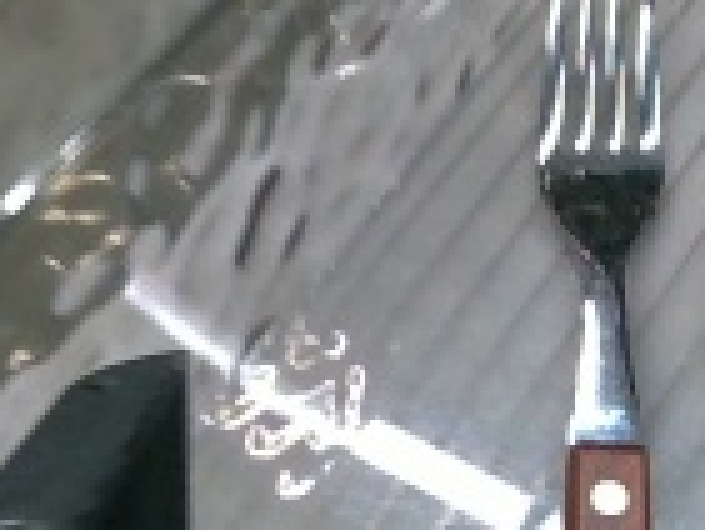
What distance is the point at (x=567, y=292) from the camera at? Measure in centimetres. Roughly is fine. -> 21
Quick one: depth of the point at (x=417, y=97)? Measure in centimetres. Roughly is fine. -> 22
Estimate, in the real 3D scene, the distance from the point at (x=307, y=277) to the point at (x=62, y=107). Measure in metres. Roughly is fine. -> 0.05
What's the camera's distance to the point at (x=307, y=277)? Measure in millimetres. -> 211
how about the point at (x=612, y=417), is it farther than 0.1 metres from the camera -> yes
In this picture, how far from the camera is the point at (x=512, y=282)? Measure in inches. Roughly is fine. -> 8
